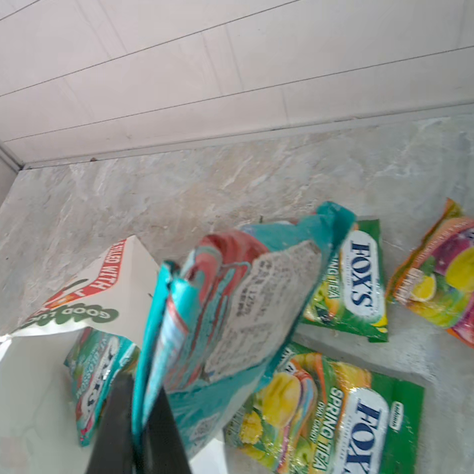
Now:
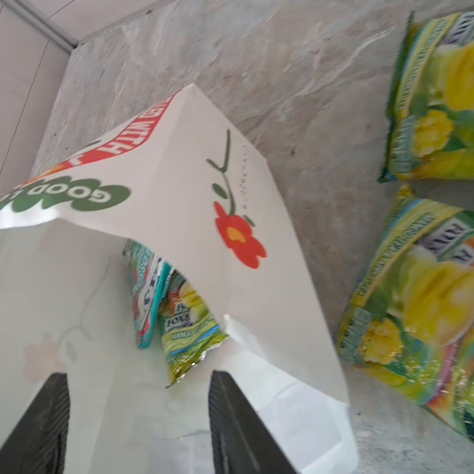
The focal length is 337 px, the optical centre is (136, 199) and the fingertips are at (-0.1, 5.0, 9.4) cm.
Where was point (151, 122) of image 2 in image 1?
[115, 267]
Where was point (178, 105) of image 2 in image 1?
[129, 254]
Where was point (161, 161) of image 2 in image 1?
[130, 295]
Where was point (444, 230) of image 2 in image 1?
[280, 352]
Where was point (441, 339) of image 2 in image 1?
[281, 423]
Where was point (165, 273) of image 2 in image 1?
[110, 377]
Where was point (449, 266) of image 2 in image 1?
[283, 375]
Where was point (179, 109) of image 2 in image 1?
[130, 258]
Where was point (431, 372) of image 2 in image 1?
[277, 446]
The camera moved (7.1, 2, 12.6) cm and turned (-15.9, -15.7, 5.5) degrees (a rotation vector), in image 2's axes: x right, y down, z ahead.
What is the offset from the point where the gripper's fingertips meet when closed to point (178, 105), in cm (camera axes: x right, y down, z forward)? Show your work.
Same point in image 1: (129, 254)
Lens distortion: small, but non-square pixels can throw off triangulation
Depth by eye ≈ 26.4 cm
Right of the camera ≈ 3.3 cm
Down from the camera ≈ -6.9 cm
Offset = (right, down, depth) - fingertips = (3.3, -6.9, 26.4) - (-0.1, 5.0, 9.4) = (3.4, -11.9, 17.0) cm
Between the fingers? no
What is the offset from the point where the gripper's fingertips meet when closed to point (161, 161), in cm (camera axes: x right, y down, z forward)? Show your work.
Same point in image 1: (130, 295)
Lens distortion: small
Without the rotation = (130, 295) rotated by (15.9, 15.7, -5.5) degrees = (228, 196)
Parallax in x = 228 - 161 = 67 px
Pixels from centre = 228 - 136 = 92 px
Depth = (focal length × move right - pixels from centre × move ahead) / parallax = (337 × 7.1 - 92 × 12.6) / 67 = (2392.7 - 1159.2) / 67 = 1233.5 / 67 = 18.4 cm
Right of the camera ≈ 1.4 cm
Down from the camera ≈ -1.9 cm
Offset = (right, down, depth) - fingertips = (1.4, -1.9, 18.4) - (-0.1, 5.0, 9.4) = (1.5, -6.9, 9.0) cm
Between the fingers? no
